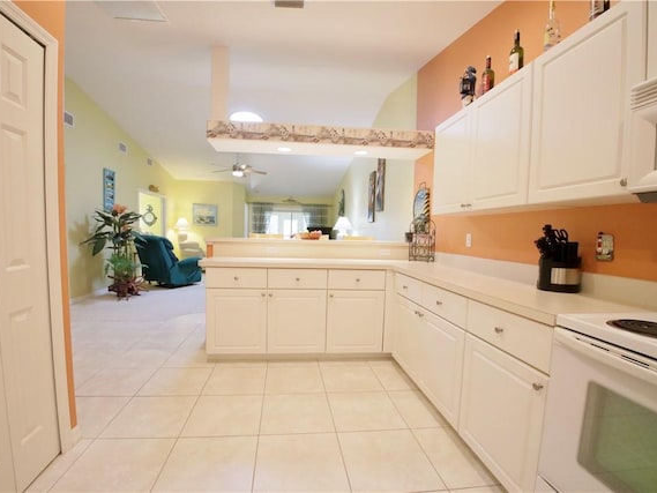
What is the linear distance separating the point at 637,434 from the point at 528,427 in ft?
1.23

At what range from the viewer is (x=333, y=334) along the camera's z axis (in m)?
2.58

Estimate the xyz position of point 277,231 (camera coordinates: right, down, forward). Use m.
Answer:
(-1.79, -0.52, 10.41)

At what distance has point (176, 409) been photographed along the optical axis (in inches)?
73.2

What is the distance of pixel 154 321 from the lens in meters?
3.57

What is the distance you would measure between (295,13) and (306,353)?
2816 millimetres

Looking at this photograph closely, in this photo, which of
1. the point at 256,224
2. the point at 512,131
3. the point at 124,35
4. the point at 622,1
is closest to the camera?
the point at 622,1

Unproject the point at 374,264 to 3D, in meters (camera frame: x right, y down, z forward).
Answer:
(0.40, 0.16, 2.67)

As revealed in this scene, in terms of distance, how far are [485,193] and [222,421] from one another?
210cm

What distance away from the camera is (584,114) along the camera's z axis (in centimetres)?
130

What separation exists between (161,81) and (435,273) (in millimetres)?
4333

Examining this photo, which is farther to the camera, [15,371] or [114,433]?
[114,433]

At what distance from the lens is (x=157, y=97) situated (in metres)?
4.62

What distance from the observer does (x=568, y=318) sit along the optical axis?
1043mm

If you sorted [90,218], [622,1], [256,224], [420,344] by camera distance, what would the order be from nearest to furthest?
[622,1], [420,344], [90,218], [256,224]

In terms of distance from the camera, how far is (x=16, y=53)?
1.16m

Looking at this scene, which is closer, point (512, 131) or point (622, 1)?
point (622, 1)

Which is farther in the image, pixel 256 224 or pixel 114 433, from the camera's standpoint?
pixel 256 224

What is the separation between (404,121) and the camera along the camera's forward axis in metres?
3.83

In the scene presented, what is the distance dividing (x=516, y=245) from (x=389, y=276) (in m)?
0.96

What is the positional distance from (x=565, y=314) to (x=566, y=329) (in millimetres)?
61

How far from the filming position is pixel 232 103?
4.74 m

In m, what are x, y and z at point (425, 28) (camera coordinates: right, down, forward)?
(0.82, -1.86, 2.62)
